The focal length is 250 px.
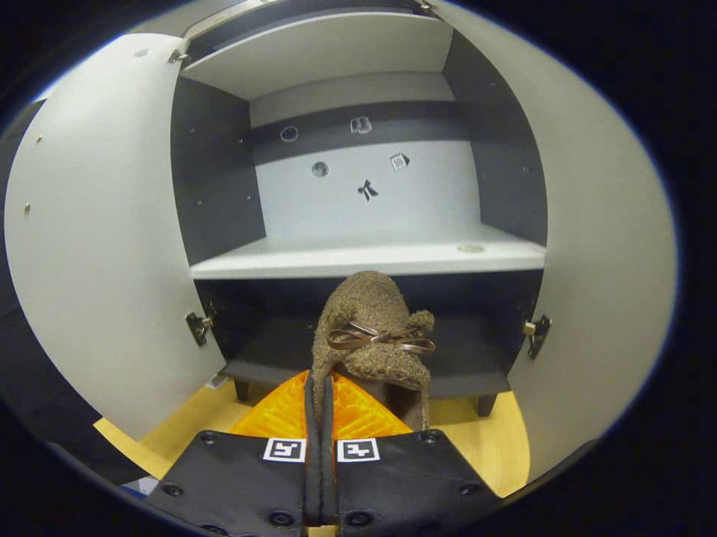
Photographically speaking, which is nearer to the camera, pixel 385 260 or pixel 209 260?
pixel 385 260

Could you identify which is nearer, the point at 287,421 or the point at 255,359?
the point at 287,421

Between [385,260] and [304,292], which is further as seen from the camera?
[304,292]

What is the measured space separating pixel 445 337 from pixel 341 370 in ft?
1.011

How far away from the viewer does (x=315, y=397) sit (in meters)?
0.109

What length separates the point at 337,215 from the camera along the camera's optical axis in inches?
20.14

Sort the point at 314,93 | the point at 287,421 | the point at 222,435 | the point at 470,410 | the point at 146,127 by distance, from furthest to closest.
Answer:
the point at 314,93 > the point at 470,410 > the point at 146,127 > the point at 287,421 > the point at 222,435

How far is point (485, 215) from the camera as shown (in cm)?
43.3

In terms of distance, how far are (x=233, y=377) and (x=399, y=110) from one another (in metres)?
0.665

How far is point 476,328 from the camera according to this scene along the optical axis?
398 mm

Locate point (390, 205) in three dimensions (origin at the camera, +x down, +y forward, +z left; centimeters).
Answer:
(-15.0, 48.8, -7.2)

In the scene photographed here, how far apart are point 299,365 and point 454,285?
0.350 m

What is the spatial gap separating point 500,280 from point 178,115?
0.630 m

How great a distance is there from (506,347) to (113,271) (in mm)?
546

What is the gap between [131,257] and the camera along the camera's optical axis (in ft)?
0.615

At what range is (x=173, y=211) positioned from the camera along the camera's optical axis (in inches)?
10.13

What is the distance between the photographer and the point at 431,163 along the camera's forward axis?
443 millimetres

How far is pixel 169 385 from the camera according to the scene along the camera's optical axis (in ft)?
0.694

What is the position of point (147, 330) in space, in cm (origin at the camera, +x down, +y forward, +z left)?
(8.7, 20.0, 25.6)

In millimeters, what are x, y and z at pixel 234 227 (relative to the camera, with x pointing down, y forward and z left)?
(-94, 419, 240)

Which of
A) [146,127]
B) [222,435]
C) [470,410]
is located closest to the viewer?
[222,435]

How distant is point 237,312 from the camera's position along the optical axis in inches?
15.15

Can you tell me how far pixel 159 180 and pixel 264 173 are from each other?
30.0cm
